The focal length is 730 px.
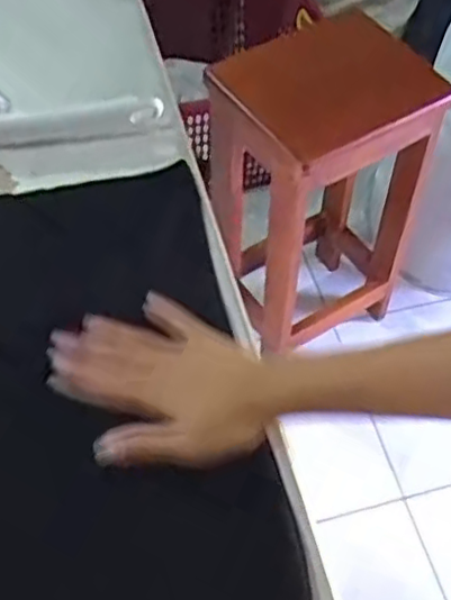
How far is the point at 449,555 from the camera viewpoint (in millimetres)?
1387

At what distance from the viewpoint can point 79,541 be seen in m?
0.58

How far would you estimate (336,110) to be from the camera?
1.21 m

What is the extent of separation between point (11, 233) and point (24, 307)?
55 mm

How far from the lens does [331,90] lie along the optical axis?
3.892ft

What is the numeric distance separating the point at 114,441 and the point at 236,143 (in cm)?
82.0

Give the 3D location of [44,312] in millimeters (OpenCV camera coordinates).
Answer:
(-133, 12, 565)

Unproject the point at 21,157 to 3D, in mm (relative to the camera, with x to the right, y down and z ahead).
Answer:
(-160, -110, 625)

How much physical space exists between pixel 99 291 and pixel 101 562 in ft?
0.71

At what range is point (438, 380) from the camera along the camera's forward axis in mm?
389

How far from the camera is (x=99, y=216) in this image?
55.4 cm

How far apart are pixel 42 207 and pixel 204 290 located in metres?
0.14

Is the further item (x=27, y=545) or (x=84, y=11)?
(x=84, y=11)

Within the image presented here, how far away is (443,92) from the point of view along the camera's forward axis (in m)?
1.08

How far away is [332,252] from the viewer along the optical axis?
4.994 feet

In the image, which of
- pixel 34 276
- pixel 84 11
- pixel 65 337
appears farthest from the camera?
pixel 84 11

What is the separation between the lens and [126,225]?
546 millimetres

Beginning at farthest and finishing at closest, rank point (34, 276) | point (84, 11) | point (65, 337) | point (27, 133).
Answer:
point (84, 11), point (27, 133), point (34, 276), point (65, 337)

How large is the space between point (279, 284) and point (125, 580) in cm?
73.3

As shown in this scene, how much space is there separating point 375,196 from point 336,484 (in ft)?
2.11

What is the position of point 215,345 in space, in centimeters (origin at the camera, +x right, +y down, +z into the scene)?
(-0.6, 3.1, 47.4)

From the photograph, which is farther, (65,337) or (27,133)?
(27,133)
